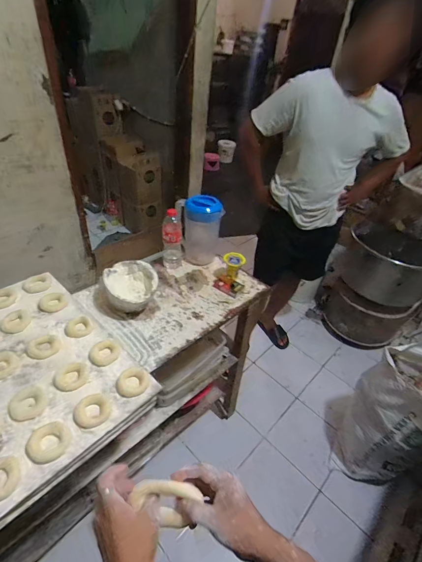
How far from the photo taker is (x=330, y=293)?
1.983 meters

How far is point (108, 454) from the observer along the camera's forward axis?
88.1cm

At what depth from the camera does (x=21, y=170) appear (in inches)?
58.43

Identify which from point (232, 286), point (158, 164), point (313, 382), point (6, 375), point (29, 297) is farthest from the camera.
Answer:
point (158, 164)

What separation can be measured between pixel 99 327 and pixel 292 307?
1.559 m

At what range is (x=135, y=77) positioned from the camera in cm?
220.5

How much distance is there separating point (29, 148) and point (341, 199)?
1479 millimetres

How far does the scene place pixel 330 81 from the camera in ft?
3.417

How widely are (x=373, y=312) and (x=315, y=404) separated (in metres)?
0.630

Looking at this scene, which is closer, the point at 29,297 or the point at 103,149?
the point at 29,297

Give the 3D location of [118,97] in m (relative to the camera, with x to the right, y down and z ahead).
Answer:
(-0.728, -1.451, 2.372)

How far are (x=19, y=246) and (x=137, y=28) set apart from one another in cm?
164.5

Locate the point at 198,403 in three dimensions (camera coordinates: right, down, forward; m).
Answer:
(-0.052, 0.534, 1.308)

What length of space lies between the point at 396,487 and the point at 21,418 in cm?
133.3

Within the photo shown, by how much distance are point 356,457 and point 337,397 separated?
17.63 inches

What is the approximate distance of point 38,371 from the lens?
68.7 cm

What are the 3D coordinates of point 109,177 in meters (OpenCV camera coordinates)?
(-0.899, -0.926, 2.673)

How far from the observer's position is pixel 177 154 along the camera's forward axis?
7.464ft

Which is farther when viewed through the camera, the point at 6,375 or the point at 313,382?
the point at 313,382

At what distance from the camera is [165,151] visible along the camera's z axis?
2.326 m

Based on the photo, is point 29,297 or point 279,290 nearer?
point 29,297

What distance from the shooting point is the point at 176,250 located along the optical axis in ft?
3.717

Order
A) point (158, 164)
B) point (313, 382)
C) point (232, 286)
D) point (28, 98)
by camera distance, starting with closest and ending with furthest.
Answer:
point (232, 286) < point (28, 98) < point (313, 382) < point (158, 164)
